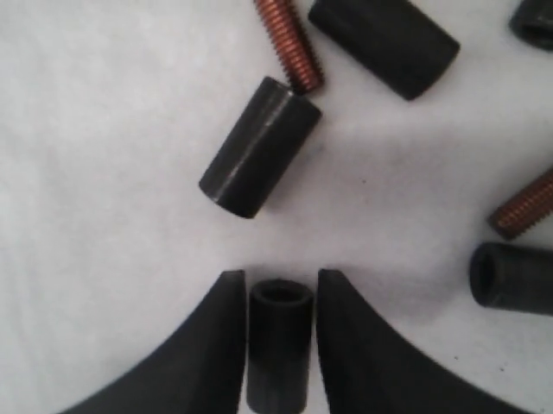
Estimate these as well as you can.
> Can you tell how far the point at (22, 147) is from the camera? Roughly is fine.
12 cm
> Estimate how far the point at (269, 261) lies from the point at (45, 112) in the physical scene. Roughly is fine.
7 cm
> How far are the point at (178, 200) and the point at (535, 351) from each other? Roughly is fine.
11 cm
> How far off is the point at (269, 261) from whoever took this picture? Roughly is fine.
12 cm
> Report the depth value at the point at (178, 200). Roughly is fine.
12 cm
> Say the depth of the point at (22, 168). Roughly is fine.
12 cm
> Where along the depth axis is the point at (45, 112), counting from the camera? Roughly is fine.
11 cm
